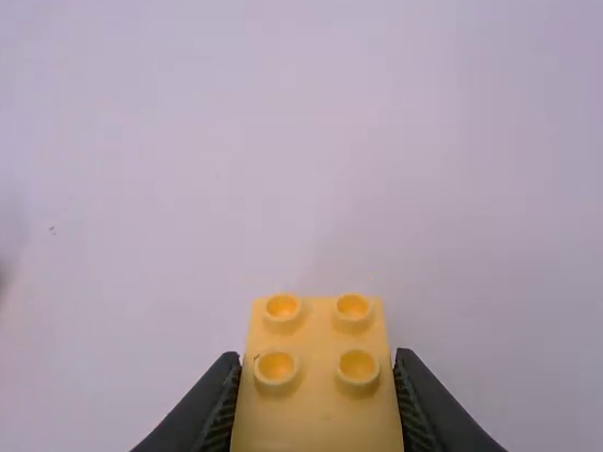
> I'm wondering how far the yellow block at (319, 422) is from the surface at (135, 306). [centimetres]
roughly 9.1 centimetres
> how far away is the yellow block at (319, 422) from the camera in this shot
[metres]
roughly 0.082 metres
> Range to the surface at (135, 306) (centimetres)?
roughly 14.9 centimetres
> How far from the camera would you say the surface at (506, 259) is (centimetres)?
roughly 13.4 centimetres
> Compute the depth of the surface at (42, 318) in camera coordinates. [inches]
roughly 6.1 inches
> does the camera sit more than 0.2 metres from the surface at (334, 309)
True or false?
false
